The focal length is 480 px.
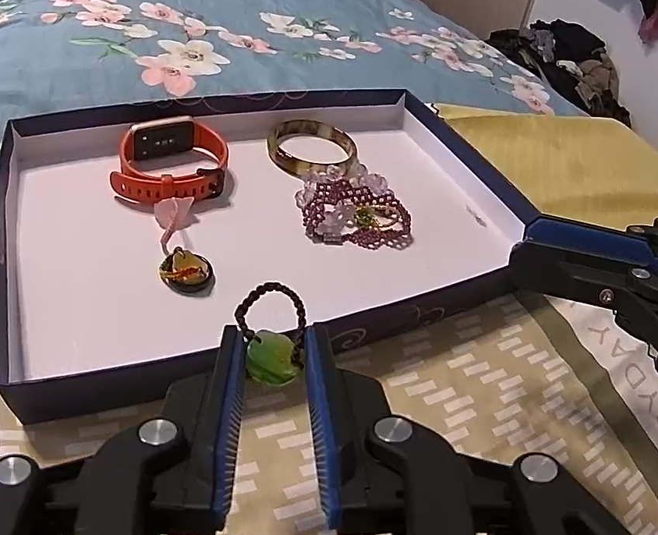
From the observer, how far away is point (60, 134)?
0.836ft

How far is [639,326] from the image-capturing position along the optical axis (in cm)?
12.9

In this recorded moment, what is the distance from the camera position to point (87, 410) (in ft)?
0.537

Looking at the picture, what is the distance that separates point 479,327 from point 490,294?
21 mm

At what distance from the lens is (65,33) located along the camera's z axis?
1.569 ft

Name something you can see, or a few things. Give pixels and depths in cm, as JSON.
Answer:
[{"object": "tray", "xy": [470, 164], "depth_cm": 32.6}, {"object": "green pendant", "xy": [273, 356], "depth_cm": 12.6}]

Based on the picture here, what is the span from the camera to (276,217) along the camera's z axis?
0.270m

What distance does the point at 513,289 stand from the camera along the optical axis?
270mm

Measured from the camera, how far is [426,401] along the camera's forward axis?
209mm

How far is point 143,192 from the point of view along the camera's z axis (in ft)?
0.801

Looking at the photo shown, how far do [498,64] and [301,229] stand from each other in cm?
80.4

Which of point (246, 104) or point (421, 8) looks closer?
point (246, 104)

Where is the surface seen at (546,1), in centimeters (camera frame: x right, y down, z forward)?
(96.5, -108.8, 166.7)

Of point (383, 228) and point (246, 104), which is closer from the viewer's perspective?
point (383, 228)

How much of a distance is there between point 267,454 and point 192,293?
0.281 feet

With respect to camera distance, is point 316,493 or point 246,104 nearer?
point 316,493

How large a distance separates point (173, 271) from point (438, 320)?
134 millimetres

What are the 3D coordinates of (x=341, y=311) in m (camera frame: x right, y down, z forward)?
(0.006, 0.021, 0.235)
